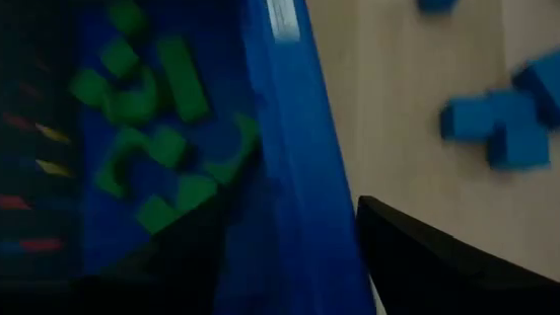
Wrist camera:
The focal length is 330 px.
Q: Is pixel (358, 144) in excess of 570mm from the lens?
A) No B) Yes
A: A
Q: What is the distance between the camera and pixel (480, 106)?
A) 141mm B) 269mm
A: B
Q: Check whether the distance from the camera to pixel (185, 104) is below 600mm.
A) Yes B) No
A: A
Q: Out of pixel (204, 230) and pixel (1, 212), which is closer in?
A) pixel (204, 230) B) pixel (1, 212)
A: A
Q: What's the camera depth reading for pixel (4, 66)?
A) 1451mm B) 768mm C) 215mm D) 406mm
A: C
